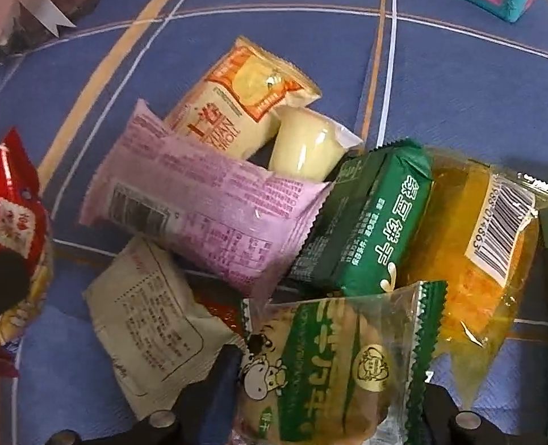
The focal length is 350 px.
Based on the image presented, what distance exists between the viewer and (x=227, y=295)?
6.41 inches

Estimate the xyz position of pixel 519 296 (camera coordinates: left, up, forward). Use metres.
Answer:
(-0.099, -0.028, 0.113)

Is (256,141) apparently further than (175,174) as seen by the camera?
Yes

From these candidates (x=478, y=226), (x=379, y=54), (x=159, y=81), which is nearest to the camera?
(x=478, y=226)

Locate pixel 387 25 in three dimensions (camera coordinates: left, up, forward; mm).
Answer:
(-83, 157, 232)

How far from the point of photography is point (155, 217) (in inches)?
5.43

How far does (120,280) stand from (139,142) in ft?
0.22

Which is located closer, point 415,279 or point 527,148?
point 415,279

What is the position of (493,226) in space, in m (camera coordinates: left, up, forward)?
(-0.085, 0.000, 0.116)

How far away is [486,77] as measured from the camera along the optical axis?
200mm

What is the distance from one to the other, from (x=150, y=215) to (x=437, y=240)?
0.370ft

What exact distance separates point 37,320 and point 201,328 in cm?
12.5

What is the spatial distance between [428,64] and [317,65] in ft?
0.26

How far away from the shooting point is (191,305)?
0.485ft

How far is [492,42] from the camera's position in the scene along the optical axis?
216 mm

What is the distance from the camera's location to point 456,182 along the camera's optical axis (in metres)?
0.13

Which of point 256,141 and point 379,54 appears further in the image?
point 379,54

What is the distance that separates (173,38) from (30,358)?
10.38 inches

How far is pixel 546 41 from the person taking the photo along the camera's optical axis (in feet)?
0.71

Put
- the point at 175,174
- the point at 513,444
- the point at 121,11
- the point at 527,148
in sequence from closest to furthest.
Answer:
1. the point at 513,444
2. the point at 175,174
3. the point at 527,148
4. the point at 121,11

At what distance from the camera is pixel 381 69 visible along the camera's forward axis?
21.1 cm

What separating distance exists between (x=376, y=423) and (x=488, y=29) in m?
0.31

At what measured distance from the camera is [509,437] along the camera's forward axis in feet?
0.19
